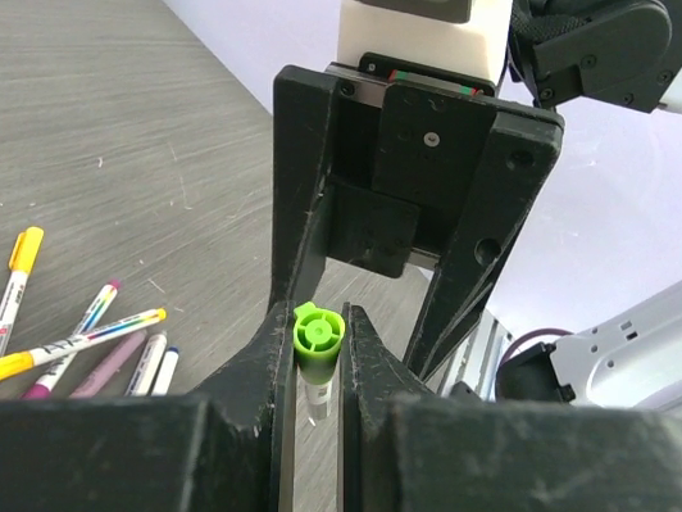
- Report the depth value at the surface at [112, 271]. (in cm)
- I'd estimate 38.3 cm.
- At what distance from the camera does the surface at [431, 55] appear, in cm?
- 16.9 cm from the camera.
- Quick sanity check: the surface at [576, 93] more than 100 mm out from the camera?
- Yes
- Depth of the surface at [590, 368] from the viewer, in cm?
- It's roughly 40.2 cm from the lens.
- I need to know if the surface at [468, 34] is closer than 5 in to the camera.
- No
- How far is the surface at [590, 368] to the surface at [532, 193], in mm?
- Roughly 296 mm.
